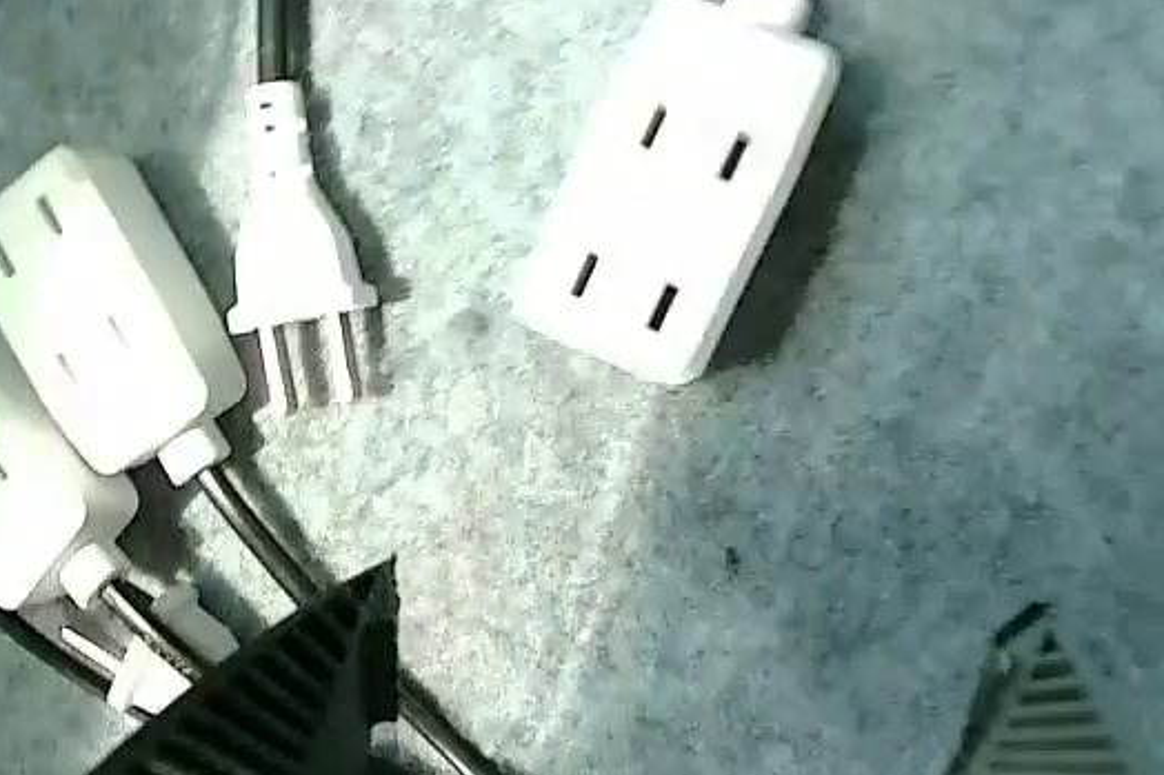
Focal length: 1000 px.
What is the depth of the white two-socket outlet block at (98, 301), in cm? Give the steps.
Real span ~ 5.5 cm
Opposite edges: (25, 174), (196, 470)
Span in the image = sqrt((196 - 25)**2 + (470 - 174)**2) = 342 px
Depth = focal length * real span / span in the image = 1000 * 5.5 / 342 = 16.1 cm
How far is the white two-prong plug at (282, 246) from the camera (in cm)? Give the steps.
Real span ~ 1.9 cm
Opposite edges: (239, 242), (354, 253)
Span in the image = sqrt((354 - 239)**2 + (253 - 242)**2) = 116 px
Depth = focal length * real span / span in the image = 1000 * 1.9 / 116 = 16.4 cm
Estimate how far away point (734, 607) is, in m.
0.165
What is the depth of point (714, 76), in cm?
13.6
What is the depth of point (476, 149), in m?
0.164
